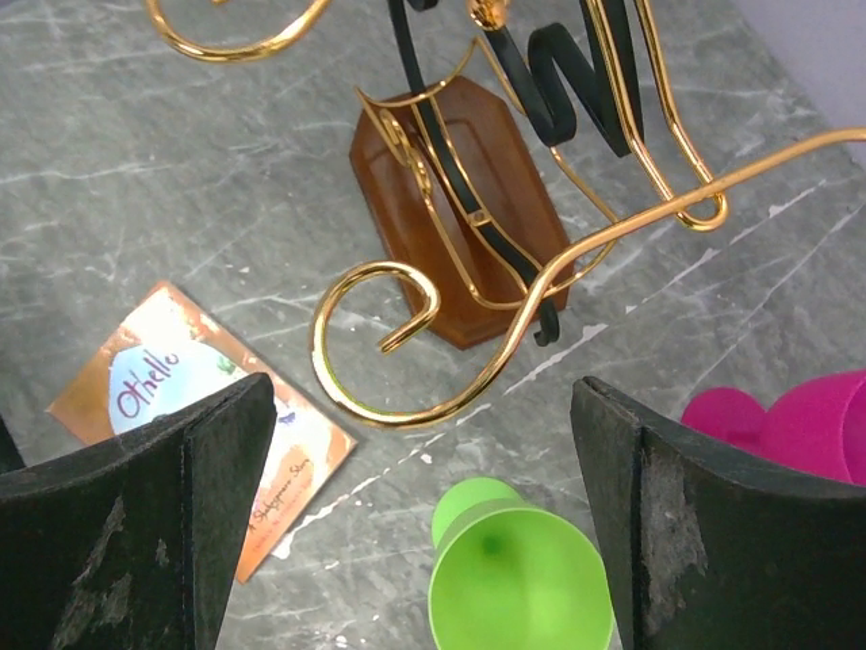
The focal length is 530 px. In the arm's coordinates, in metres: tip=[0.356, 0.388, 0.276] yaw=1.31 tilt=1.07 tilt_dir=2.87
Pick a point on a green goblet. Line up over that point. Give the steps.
Green goblet: pixel (514, 576)
Spot straight below the gripper: (430, 407)
Error right in the image ≈ 0.053 m
Error up in the image ≈ -0.104 m
Image right, in the arm's axes = (cos(yaw), sin(yaw)) = (cos(1.31), sin(1.31)) = (0.258, 0.966)
Image up, in the arm's axes = (-sin(yaw), cos(yaw)) = (-0.966, 0.258)
Move = error right × image right + error up × image up = 0.053 × (0.258, 0.966) + (-0.104) × (-0.966, 0.258) = (0.114, 0.024) m
Target = tip + move = (0.356, 0.388) + (0.114, 0.024) = (0.470, 0.412) m
Length of the move = √(0.114² + 0.024²) = 0.116 m
Lined up before moving (within 0.02 m)? 0.116 ≥ 0.02, so no
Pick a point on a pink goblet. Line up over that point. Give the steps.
Pink goblet: pixel (799, 427)
Spot straight below the gripper: (430, 407)
Error right in the image ≈ 0.199 m
Error up in the image ≈ -0.013 m
Image right, in the arm's axes = (cos(yaw), sin(yaw)) = (cos(1.31), sin(1.31)) = (0.258, 0.966)
Image up, in the arm's axes = (-sin(yaw), cos(yaw)) = (-0.966, 0.258)
Move = error right × image right + error up × image up = 0.199 × (0.258, 0.966) + (-0.013) × (-0.966, 0.258) = (0.064, 0.189) m
Target = tip + move = (0.356, 0.388) + (0.064, 0.189) = (0.420, 0.577) m
Length of the move = √(0.064² + 0.189²) = 0.200 m
Lined up before moving (within 0.02 m)? 0.200 ≥ 0.02, so no
